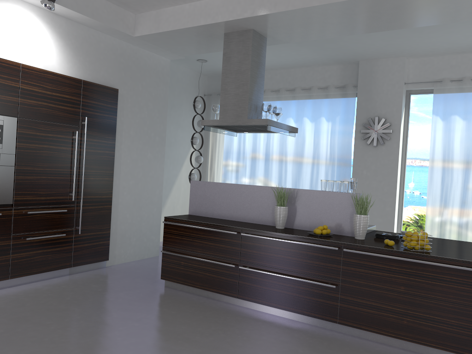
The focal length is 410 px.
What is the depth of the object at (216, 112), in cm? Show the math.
Opposite edges: (215, 104), (215, 119)
True size ~ 20.4 cm
Size in pixels = 119 - 104 = 15 px
Depth = focal length * true size / size in pixels = 410 * 20.4 / 15 = 557.6 cm
